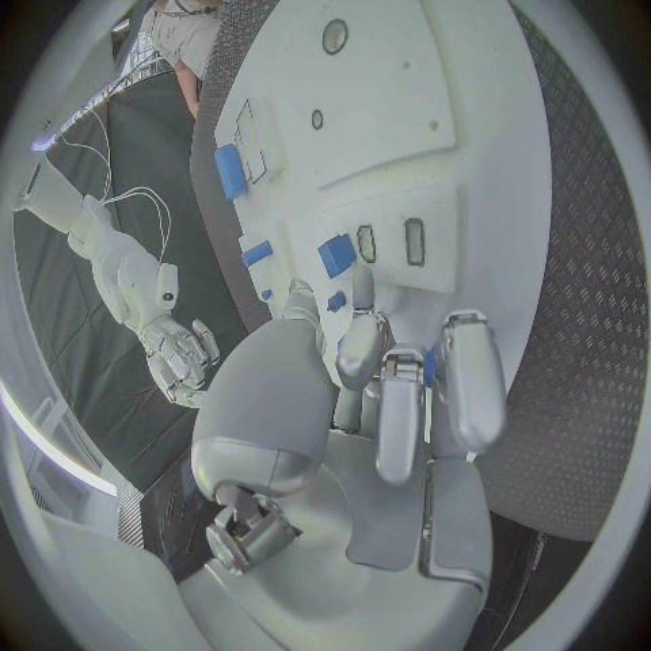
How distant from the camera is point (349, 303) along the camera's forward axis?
0.184 meters

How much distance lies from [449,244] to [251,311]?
0.505 meters

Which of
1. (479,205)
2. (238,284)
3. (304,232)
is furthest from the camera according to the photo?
(238,284)

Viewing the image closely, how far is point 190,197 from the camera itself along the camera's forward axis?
0.728 metres

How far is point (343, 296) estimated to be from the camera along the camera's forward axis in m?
0.182

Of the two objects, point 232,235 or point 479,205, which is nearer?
point 479,205

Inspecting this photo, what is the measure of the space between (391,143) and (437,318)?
97mm

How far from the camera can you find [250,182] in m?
0.206

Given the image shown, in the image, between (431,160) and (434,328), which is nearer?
(431,160)

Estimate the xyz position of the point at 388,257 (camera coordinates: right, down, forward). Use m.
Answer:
(0.041, -0.039, 0.118)

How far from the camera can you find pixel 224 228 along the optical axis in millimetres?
368

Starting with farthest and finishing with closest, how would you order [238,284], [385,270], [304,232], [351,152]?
[238,284], [304,232], [385,270], [351,152]

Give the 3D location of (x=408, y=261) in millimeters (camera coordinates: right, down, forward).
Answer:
(52, -34, 108)

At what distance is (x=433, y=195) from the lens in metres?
0.078

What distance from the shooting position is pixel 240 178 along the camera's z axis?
19.8 cm

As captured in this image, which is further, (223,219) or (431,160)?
(223,219)

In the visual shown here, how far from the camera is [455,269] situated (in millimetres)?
87

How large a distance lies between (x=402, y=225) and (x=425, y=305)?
0.050m

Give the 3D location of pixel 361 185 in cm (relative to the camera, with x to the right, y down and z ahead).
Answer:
(2.3, -8.0, 11.2)

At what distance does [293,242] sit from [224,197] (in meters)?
0.230

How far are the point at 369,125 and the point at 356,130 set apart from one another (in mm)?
10

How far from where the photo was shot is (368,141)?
87mm

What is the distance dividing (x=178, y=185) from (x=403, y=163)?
3.732 feet
